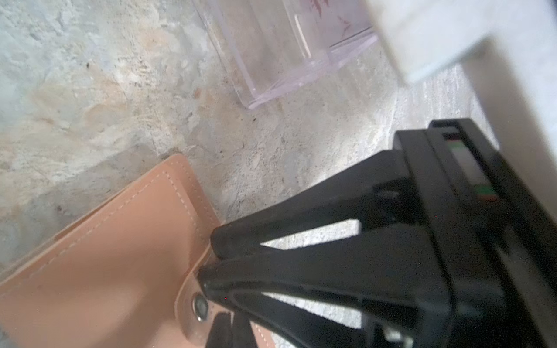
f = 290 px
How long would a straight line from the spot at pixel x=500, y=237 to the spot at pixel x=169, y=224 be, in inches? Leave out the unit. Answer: 4
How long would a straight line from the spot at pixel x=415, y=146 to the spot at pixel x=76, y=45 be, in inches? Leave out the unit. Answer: 5
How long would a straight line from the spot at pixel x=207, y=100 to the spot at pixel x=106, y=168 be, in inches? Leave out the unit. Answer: 2
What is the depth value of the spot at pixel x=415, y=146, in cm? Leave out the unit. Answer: 11
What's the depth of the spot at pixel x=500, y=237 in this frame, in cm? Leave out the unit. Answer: 8
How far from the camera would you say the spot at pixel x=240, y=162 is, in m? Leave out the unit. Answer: 0.15
